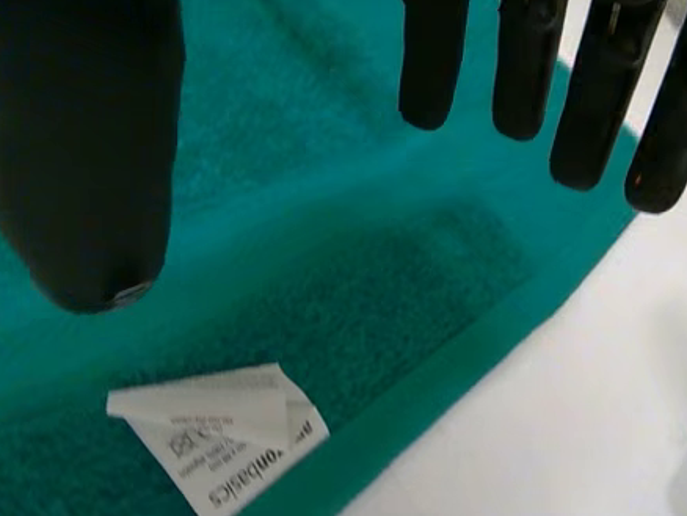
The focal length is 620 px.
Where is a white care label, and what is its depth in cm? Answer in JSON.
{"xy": [228, 432], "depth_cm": 17.8}
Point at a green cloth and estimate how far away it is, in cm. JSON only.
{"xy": [356, 248], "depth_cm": 23.9}
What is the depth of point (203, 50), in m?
0.245
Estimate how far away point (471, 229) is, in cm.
27.9
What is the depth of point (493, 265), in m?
0.274
